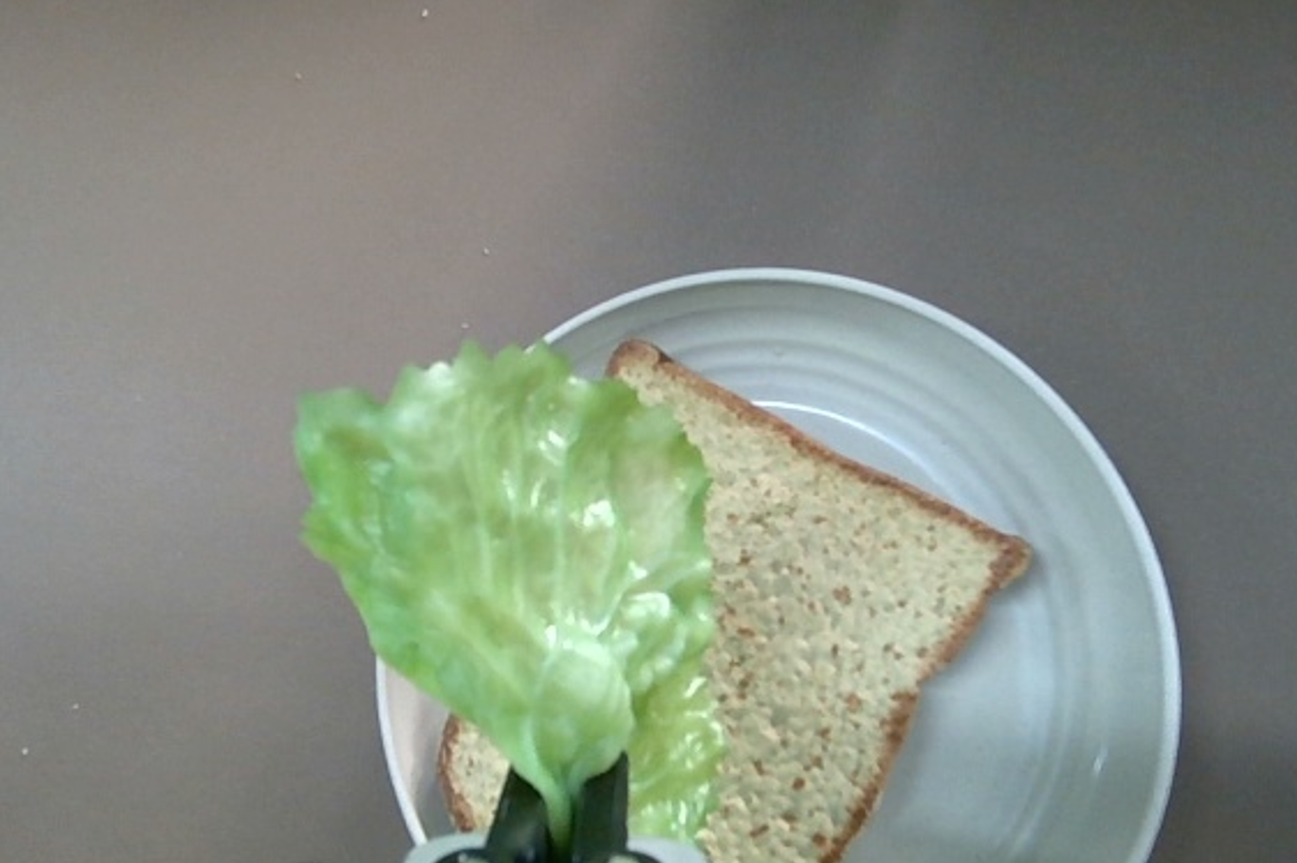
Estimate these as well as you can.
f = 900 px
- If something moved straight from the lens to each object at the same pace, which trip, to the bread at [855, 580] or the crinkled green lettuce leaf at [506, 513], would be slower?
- The bread
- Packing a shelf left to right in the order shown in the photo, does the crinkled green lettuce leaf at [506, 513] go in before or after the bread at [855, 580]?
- Before
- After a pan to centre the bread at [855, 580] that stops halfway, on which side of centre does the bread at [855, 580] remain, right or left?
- Right
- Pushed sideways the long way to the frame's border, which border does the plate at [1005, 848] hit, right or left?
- Left
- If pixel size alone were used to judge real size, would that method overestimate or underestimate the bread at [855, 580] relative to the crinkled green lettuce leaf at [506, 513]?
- Underestimate
